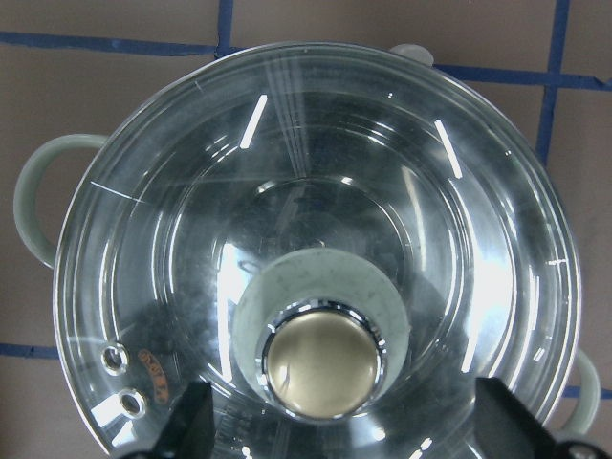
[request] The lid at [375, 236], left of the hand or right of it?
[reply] right
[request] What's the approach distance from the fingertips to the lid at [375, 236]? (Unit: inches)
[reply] 5.2 in
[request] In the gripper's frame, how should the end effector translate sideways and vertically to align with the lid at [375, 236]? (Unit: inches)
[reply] 1.2 in right and 1.7 in up
